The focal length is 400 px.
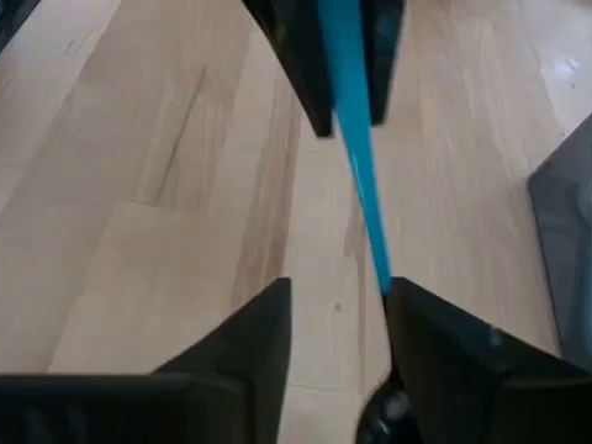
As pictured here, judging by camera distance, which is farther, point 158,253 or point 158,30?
point 158,30

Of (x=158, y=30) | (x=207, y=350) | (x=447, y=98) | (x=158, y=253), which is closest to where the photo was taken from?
(x=207, y=350)

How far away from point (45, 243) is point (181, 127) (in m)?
0.10

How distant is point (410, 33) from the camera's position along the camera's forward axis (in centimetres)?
36.2

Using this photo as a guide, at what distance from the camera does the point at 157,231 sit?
207 mm

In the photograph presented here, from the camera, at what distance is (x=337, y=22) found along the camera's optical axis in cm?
12.5

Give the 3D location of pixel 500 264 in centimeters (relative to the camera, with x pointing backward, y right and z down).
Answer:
(-25.6, 13.2, 2.8)

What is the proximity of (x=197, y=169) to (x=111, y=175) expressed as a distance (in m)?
0.05

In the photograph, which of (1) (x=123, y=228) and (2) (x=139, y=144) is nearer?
(1) (x=123, y=228)

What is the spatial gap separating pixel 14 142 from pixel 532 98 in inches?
15.86

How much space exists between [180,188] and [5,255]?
8.7 cm

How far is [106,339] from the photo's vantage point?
0.579ft

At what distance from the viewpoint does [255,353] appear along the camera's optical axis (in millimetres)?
65

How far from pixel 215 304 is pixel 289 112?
142 millimetres

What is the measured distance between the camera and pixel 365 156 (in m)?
0.13

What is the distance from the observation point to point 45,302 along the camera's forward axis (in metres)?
0.18

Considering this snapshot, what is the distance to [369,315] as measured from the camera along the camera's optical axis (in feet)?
0.70

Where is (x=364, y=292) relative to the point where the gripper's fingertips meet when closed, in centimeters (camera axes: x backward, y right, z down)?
(-11.2, 2.6, 2.0)

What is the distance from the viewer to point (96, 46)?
0.849 ft

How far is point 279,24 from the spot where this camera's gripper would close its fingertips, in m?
0.08

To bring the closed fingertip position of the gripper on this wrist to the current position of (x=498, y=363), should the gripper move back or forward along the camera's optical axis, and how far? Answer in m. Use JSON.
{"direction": "back", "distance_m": 0.048}

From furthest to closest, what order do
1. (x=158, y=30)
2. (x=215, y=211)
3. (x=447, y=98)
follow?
(x=447, y=98)
(x=158, y=30)
(x=215, y=211)

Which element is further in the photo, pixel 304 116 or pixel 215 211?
pixel 304 116

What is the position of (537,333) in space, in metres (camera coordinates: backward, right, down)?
(-0.238, 0.145, 0.067)

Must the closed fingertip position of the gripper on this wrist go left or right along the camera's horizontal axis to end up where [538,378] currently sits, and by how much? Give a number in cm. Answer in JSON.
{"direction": "right", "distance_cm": 2.2}

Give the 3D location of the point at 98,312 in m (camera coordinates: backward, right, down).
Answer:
(-0.181, -0.089, 0.041)

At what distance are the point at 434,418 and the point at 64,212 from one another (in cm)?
19.2
